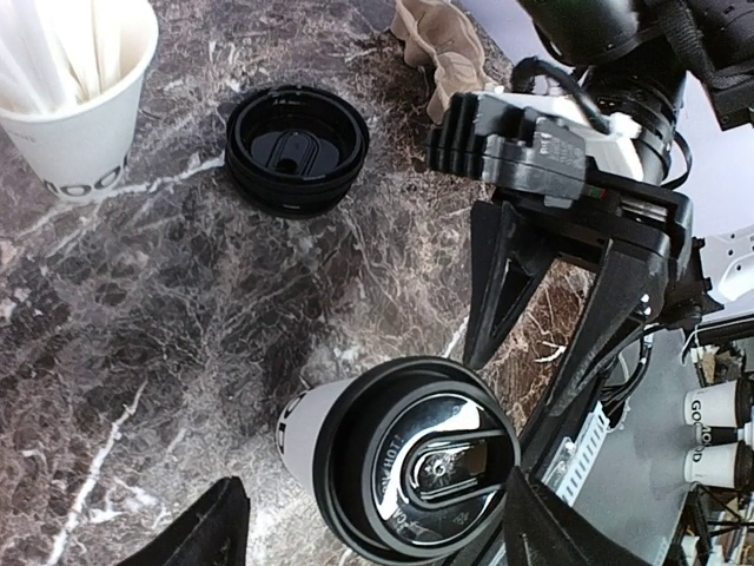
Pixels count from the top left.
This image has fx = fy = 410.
Query: distance left right from fingers to the cup at (404, 451)?
Result: 0.011 m to the right
Query: What forward distance along the gripper's pointing direction separates the fingertips from the black lid at (297, 147)?
Result: 0.199 m
Query: Would a 0.07 m advance of the TCP along its approach vector fall short of the cup at (404, 451)? Reply YES or NO.
Result: NO
